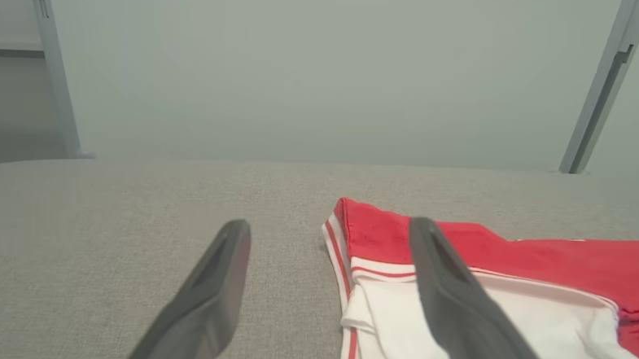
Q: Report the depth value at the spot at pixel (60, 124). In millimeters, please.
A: Estimated at 732 millimeters.
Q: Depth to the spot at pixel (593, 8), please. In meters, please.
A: 0.684 meters from the camera.
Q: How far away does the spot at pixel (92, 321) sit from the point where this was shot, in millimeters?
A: 226 millimeters from the camera.
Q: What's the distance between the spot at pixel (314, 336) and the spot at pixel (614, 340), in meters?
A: It's about 0.156 meters.
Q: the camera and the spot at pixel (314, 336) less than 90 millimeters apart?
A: No.
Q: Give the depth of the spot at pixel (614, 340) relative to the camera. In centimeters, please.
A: 18.8 centimeters or so.
